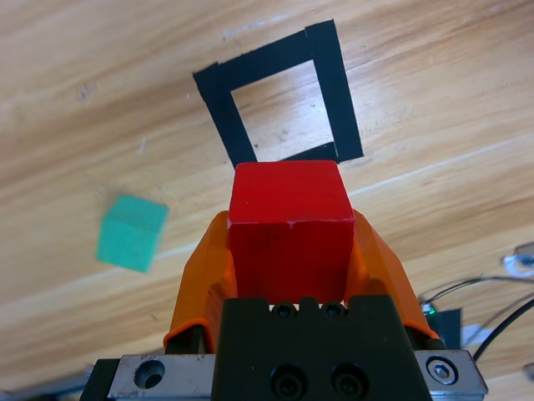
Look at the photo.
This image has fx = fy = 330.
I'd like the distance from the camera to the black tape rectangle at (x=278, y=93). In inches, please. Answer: 9.4 inches or so.
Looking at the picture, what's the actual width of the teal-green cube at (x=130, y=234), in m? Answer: I'd estimate 0.042 meters.
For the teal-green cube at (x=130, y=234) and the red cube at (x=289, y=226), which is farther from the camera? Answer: The teal-green cube, I'd say.
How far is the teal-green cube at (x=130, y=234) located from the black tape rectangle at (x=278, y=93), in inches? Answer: Close to 5.9 inches.
